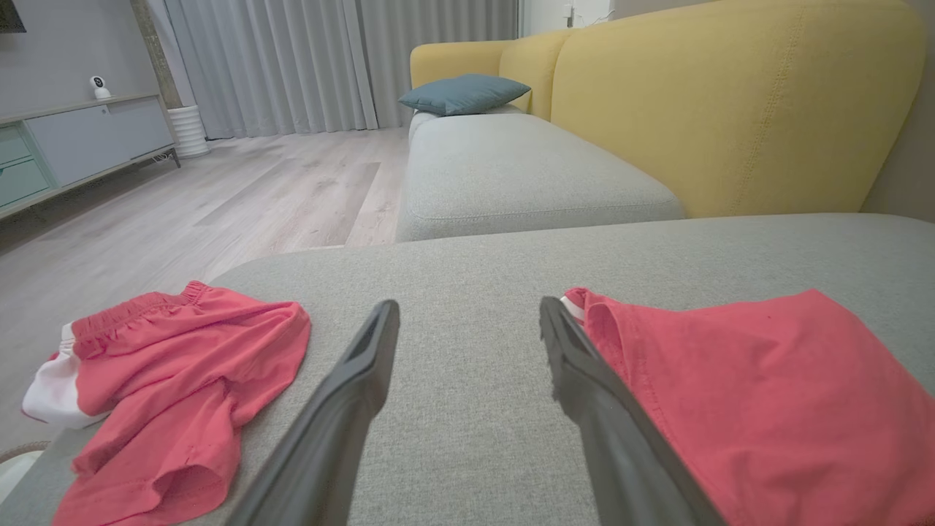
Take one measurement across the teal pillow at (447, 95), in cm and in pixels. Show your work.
Real span ~ 64.1 cm
Edge pixels: (400, 101), (529, 87)
Span in pixels = sqrt((529 - 400)**2 + (101 - 87)**2) = 130 px
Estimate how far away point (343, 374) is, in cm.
7.6
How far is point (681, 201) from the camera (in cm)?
74.2
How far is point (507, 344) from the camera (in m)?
0.28
